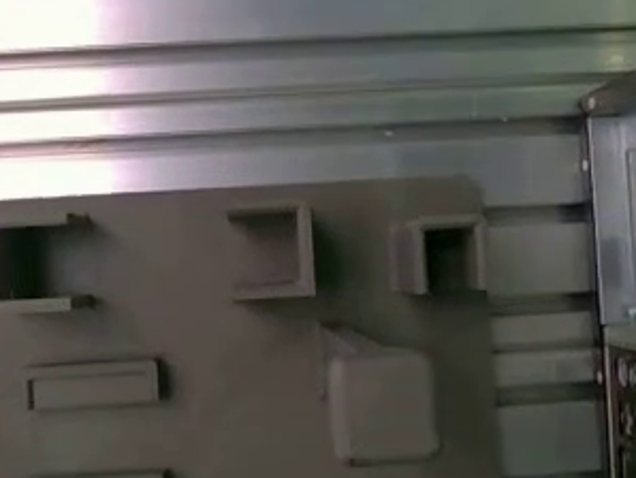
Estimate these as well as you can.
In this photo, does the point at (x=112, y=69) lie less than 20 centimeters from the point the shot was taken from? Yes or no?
No

